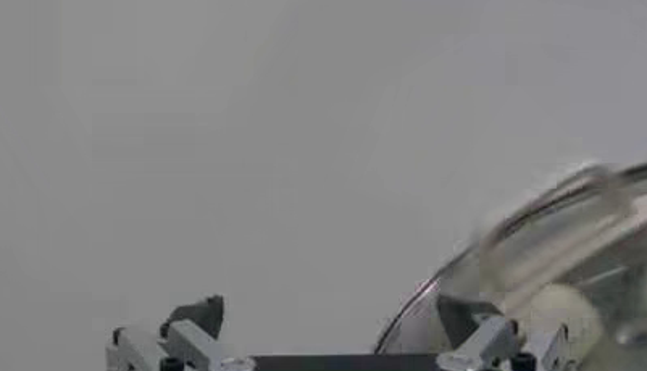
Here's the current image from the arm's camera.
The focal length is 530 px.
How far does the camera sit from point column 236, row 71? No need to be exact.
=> 57 cm
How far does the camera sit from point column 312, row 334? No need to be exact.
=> 59 cm
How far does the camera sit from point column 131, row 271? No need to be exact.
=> 55 cm
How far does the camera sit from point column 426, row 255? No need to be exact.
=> 62 cm
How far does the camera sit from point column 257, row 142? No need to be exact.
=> 58 cm
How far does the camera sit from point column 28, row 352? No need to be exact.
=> 53 cm
